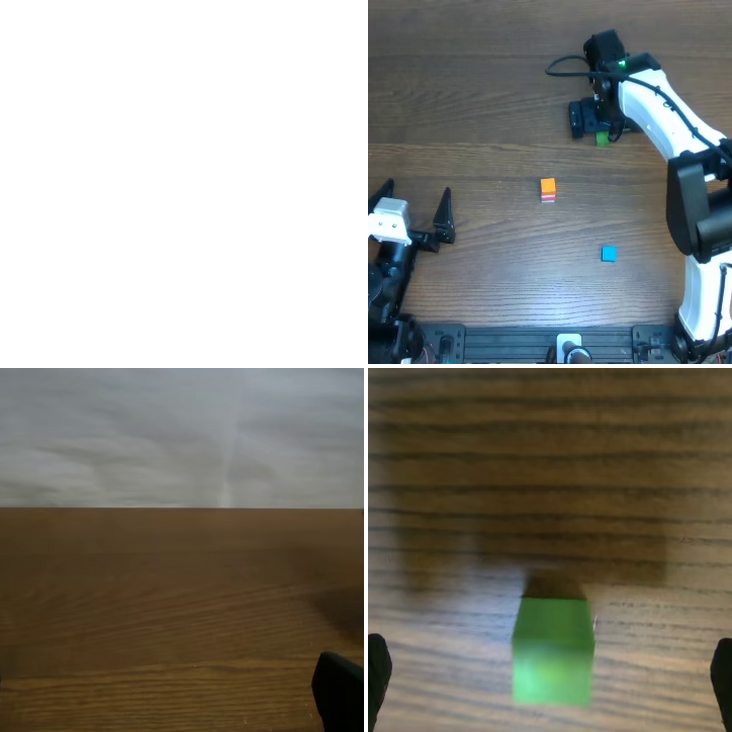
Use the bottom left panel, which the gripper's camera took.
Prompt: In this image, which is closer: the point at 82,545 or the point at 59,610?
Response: the point at 59,610

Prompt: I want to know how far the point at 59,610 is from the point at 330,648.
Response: 11.9 in

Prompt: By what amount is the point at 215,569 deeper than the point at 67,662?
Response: 7.0 in

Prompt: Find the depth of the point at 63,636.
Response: 13.1 in

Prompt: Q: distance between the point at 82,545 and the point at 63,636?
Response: 7.6 in

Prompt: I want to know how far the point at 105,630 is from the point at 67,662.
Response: 2.2 in

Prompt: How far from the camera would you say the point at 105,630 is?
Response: 13.7 in

